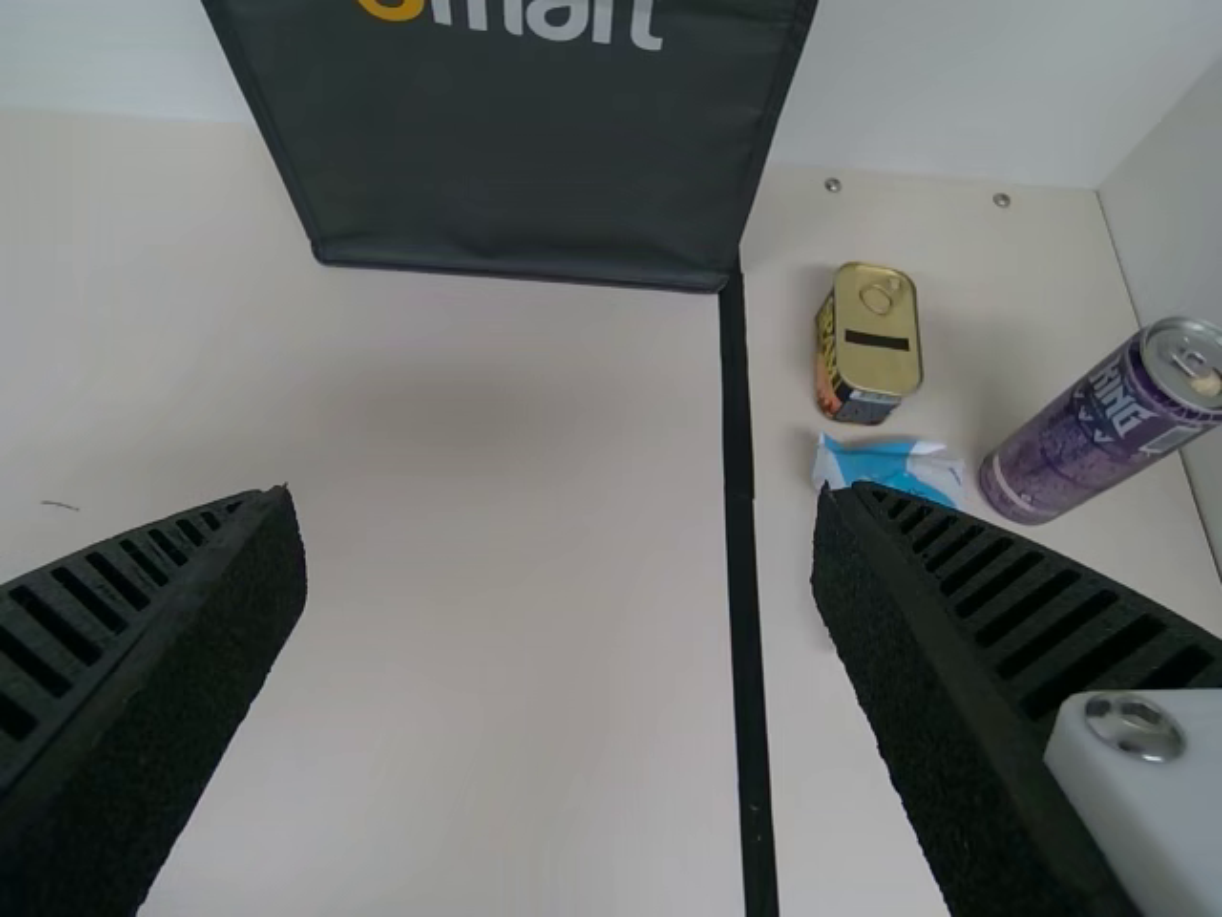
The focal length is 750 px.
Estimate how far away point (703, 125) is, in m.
0.412
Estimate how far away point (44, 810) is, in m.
0.062
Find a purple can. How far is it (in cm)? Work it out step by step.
Pixel: (1152, 396)
Edge pixels: (1083, 379), (1138, 471)
Size in pixels = √((1138 − 1083)² + (471 − 379)²) = 107 px
Physical size ≈ 5.5 cm
Depth = focal length × physical size ÷ size in pixels = 750 × 5.5 ÷ 107 = 38.6 cm
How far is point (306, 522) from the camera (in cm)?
44.5
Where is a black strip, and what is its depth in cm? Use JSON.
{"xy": [736, 392], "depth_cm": 50.5}
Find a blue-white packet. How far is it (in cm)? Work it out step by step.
Pixel: (913, 467)
Edge pixels: (815, 458), (963, 477)
Size in pixels = √((963 − 815)² + (477 − 458)²) = 149 px
Physical size ≈ 8.5 cm
Depth = focal length × physical size ÷ size in pixels = 750 × 8.5 ÷ 149 = 42.8 cm
